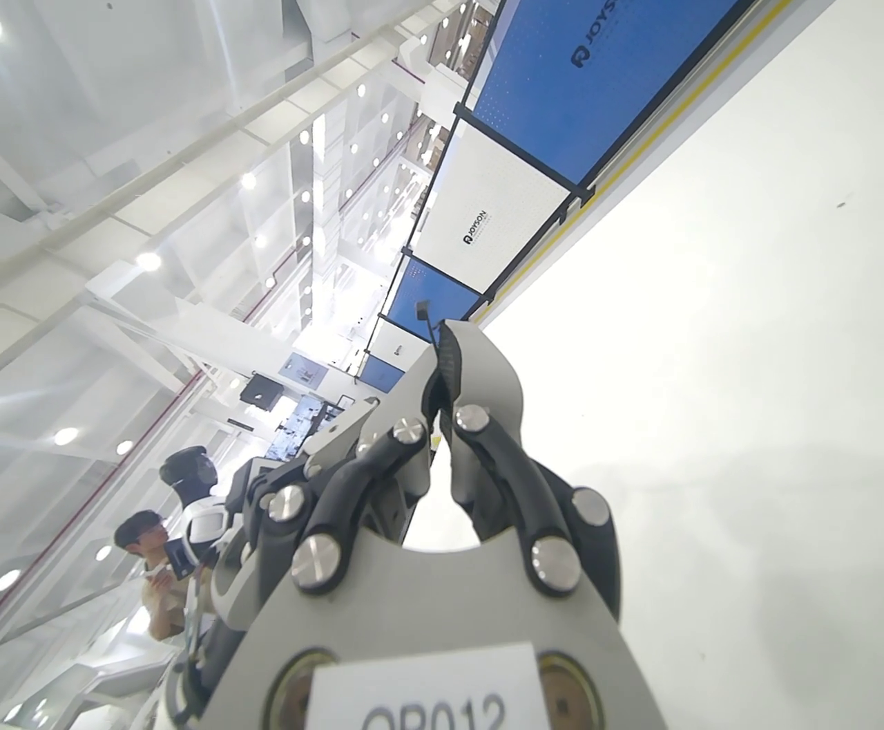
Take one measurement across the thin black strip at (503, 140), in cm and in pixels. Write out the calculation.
True span ≈ 104.1 cm
Edges: (455, 107), (579, 194)
Apparent span = √((579 - 455)² + (194 - 107)²) = 151 px
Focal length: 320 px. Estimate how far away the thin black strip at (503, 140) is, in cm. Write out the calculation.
Depth = focal length · true span / apparent span = 320 · 104.1 / 151 = 220.6 cm
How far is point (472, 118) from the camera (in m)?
2.087
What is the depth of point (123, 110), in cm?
401.1
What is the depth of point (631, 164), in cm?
184.3
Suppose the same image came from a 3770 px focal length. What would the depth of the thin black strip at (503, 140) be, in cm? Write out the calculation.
Depth = focal length · true span / apparent span = 3770 · 104.1 / 151 = 2599.1 cm
